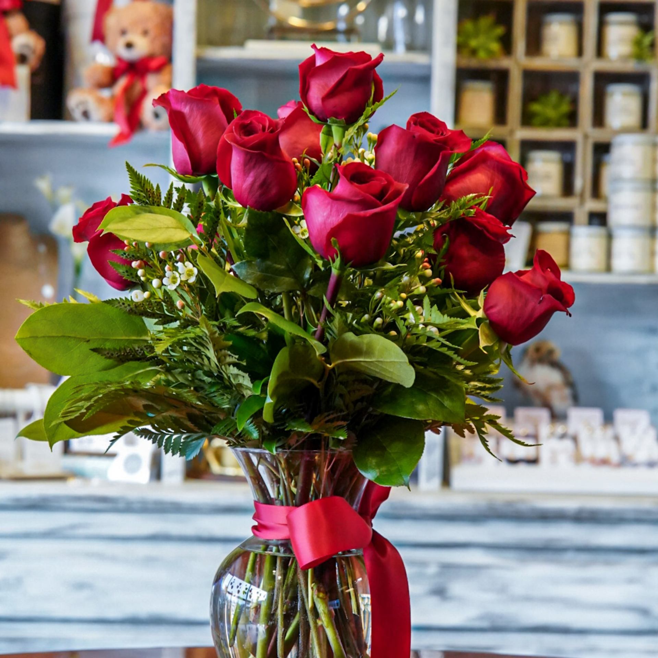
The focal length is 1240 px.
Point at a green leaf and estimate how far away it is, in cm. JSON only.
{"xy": [79, 336], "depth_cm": 95.3}
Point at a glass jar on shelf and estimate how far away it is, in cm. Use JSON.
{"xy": [618, 35], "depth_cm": 193.1}
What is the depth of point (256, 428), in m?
0.947
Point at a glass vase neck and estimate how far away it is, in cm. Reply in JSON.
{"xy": [301, 476], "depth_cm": 97.9}
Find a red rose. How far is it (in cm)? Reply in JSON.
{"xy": [354, 214], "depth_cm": 87.3}
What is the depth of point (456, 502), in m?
1.747
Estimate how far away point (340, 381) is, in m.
0.956
